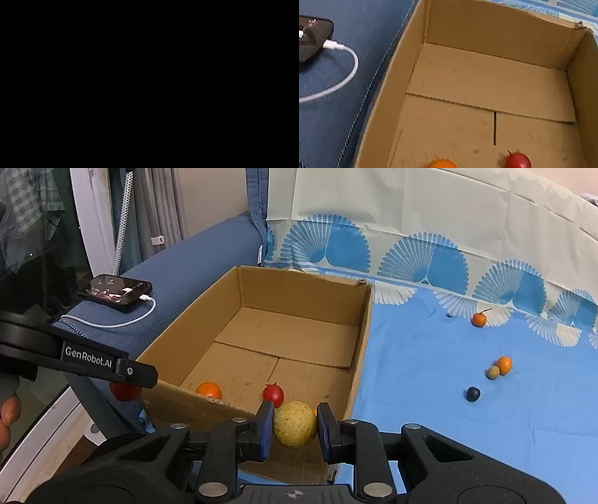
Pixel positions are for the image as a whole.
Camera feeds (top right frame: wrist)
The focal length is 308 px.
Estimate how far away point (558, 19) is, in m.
0.48
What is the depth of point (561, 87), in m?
0.52
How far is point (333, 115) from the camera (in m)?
0.29
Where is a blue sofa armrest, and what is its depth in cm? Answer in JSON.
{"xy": [309, 133], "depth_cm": 25.7}
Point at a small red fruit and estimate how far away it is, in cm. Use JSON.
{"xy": [519, 165], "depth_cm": 37.0}
